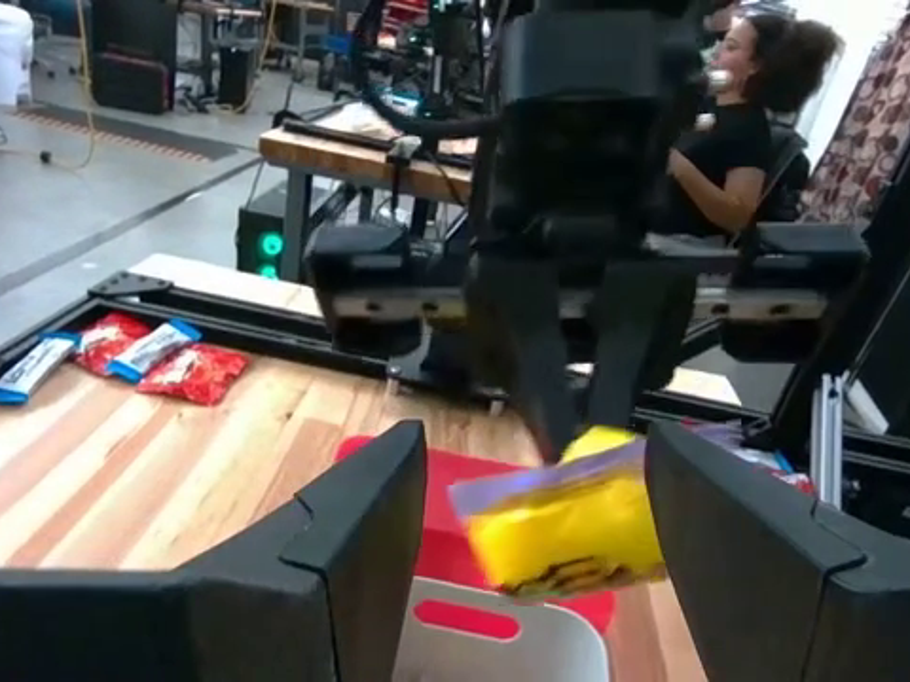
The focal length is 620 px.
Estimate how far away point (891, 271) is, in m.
0.554
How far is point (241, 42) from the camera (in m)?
5.024
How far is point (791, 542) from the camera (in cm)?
6.5
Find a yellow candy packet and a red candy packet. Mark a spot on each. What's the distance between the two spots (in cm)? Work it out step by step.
Yellow candy packet: pixel (562, 529), depth ≈ 14.2 cm
Red candy packet: pixel (118, 330), depth ≈ 59.7 cm
Gap in the image plane ≈ 38.3 cm
Depth gap = 59.7 − 14.2 = 45.5 cm
Straight-line distance = √(gap in the image plane² + depth gap²) = √(38.3² + 45.5²) = 59.5 cm
